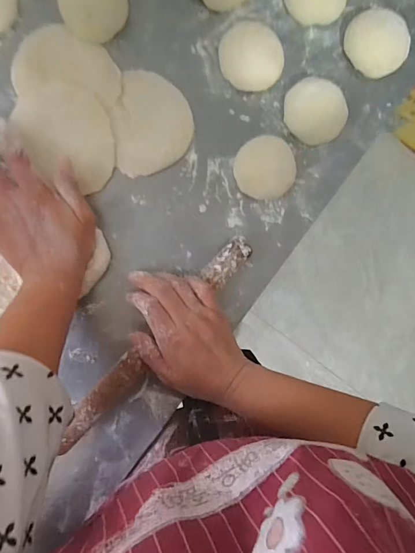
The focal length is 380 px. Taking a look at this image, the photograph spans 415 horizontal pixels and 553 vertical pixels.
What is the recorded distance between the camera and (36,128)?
0.376 m

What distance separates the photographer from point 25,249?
353 millimetres

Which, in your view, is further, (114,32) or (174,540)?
(114,32)

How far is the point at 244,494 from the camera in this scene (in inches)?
7.81

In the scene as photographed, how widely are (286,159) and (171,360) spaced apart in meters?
0.240

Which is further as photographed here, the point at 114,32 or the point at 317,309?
the point at 317,309

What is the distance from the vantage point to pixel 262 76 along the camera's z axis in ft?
1.299

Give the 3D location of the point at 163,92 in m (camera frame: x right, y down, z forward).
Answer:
(-0.047, -0.197, 0.401)

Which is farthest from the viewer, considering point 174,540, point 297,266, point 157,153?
point 297,266

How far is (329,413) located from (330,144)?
29.4 cm

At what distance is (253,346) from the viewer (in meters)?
1.253

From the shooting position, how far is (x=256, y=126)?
424 mm

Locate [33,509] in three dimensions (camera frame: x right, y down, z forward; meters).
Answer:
(-0.106, 0.142, 0.229)

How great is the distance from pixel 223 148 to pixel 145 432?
326 millimetres

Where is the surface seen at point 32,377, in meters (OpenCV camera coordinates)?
(-0.124, 0.072, 0.267)

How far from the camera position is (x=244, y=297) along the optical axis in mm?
427

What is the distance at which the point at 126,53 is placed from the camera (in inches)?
15.78

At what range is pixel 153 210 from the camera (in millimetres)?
408

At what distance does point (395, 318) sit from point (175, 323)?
119.9 centimetres

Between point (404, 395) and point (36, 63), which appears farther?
point (404, 395)

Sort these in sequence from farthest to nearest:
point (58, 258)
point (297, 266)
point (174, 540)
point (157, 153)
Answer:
point (297, 266) > point (157, 153) > point (58, 258) > point (174, 540)

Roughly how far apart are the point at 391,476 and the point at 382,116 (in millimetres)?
390

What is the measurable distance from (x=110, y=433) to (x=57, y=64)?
392 millimetres
